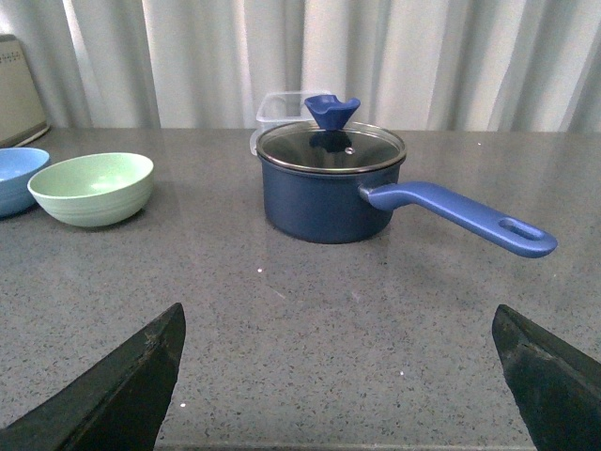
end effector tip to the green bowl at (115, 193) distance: 15 in
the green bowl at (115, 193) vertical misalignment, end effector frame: 4 in down
